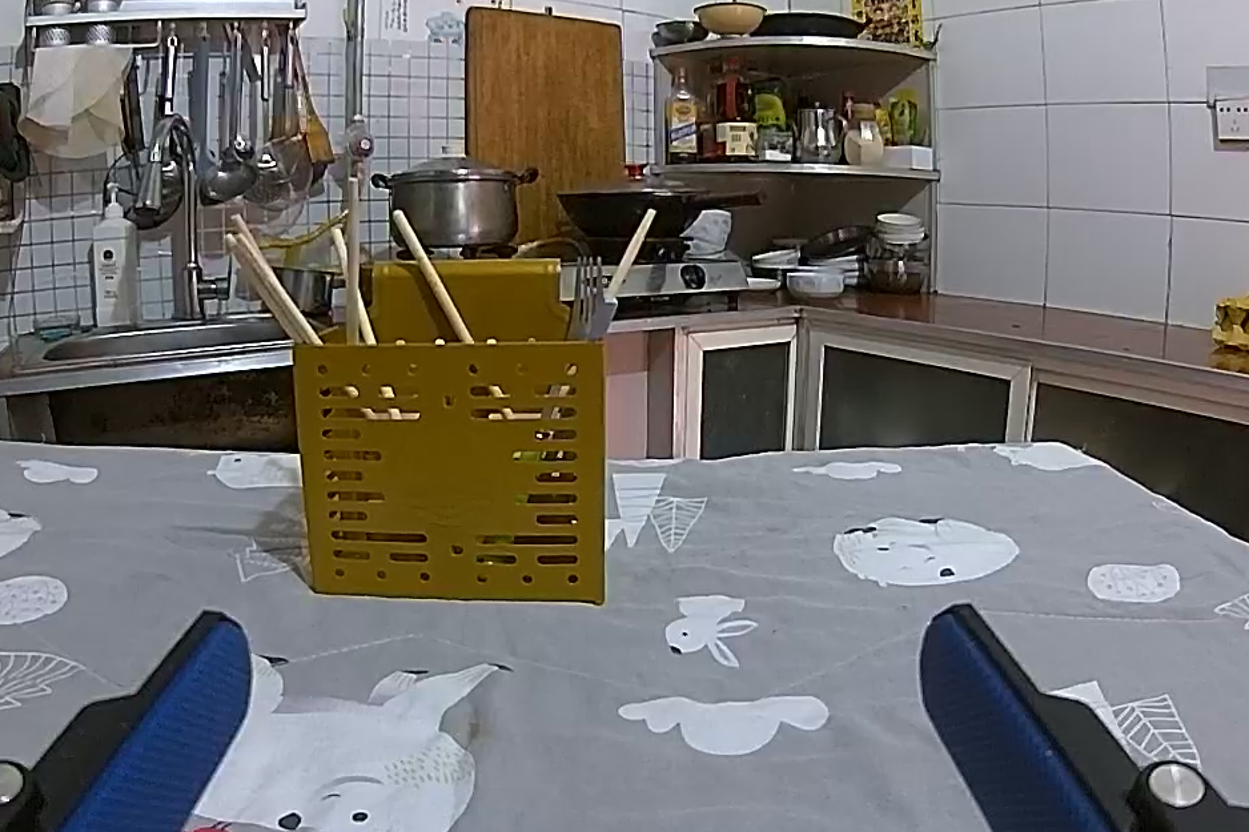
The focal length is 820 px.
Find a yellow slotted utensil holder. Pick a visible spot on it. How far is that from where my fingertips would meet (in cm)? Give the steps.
Where the fingertips would meet: at (588, 598), depth: about 12.9 cm
Yellow slotted utensil holder: at (453, 471), depth: about 38.1 cm
Ahead = object depth - fingertip depth = 38.1 - 12.9 = 25.2 cm
Right of the fingertips: about -6.1 cm
Down from the fingertips: about 1.0 cm
Distance = sqrt(ahead^2 + right^2 + down^2) = sqrt(25.2^2 + (-6.1)^2 + 1.0^2) = 25.9 cm
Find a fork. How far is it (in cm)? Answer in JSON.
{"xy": [590, 302], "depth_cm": 48.6}
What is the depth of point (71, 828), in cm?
6.0
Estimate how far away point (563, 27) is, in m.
1.875
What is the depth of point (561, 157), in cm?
192.6
